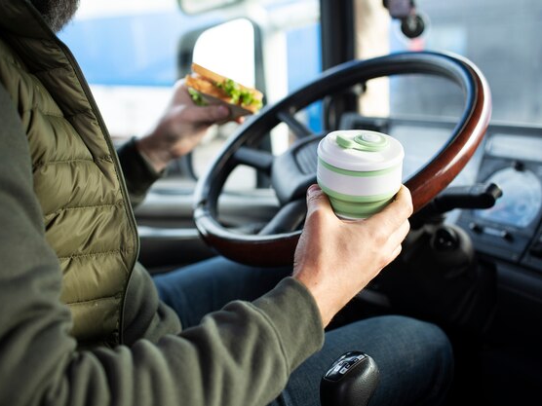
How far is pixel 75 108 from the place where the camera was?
2.46ft

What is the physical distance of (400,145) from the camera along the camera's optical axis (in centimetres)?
68

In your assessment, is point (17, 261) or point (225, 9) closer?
point (17, 261)

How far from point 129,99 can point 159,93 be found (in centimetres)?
20

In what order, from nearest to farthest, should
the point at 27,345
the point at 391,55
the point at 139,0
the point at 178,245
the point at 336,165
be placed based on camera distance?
1. the point at 27,345
2. the point at 336,165
3. the point at 391,55
4. the point at 178,245
5. the point at 139,0

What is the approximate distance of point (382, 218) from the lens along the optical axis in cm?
69

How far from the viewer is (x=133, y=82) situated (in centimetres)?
247

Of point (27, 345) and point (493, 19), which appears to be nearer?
point (27, 345)

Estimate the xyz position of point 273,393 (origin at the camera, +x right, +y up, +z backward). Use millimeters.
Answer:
(3, -201, -613)

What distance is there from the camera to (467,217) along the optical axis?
1265mm

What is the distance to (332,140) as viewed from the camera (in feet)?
2.27

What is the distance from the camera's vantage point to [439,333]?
3.48ft

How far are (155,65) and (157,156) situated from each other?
1.13 m

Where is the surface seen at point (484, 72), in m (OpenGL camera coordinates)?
(0.96, 0.59, -2.63)

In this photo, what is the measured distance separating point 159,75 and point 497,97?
4.69 ft

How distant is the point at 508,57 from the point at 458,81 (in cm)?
171

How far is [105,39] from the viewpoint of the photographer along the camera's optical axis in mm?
2420

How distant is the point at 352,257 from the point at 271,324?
0.42ft

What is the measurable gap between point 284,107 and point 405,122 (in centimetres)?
31

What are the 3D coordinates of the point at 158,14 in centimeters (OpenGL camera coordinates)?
(-42, 71, -218)

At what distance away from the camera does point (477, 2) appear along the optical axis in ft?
8.56

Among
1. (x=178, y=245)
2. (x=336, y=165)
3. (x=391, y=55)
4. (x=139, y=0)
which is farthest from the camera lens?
(x=139, y=0)

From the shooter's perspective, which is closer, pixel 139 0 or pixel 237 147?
pixel 237 147
